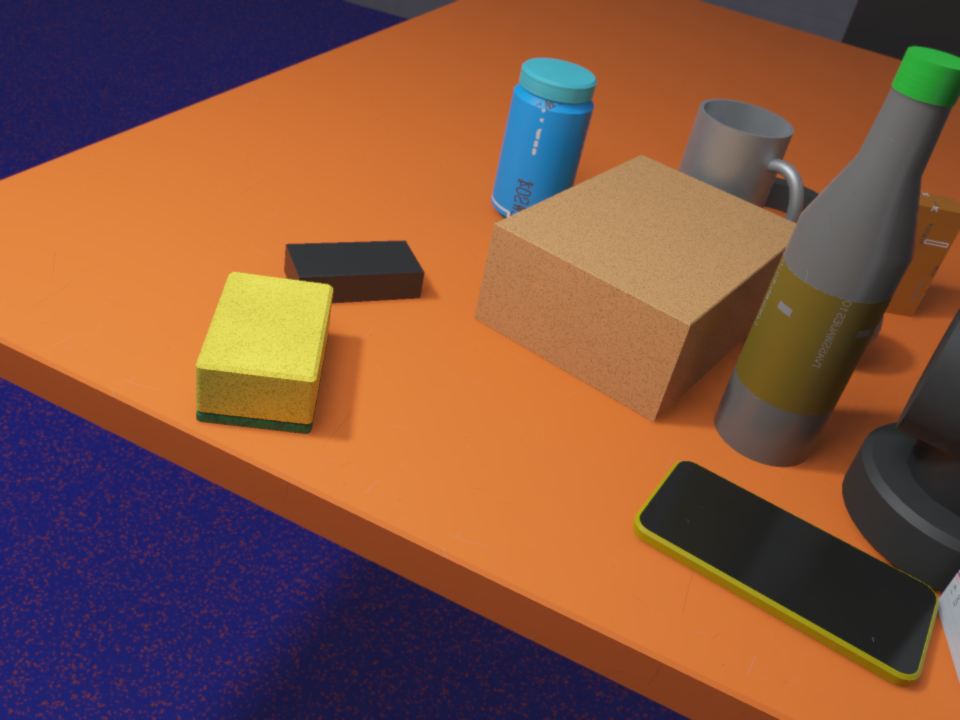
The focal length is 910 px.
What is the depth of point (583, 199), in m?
0.61
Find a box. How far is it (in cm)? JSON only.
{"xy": [633, 280], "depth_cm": 53.2}
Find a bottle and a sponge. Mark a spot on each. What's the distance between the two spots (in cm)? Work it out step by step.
Bottle: at (838, 274), depth ≈ 46.0 cm
Sponge: at (264, 354), depth ≈ 46.9 cm
Difference in the image plane ≈ 29.3 cm
Depth difference = 46.9 - 46.0 = 0.9 cm
Distance = √(difference in the image plane² + depth difference²) = √(29.3² + 0.9²) = 29.3 cm
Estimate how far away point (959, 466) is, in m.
0.46
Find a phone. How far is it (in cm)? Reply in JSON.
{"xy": [792, 570], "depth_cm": 45.4}
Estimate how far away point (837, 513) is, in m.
0.51
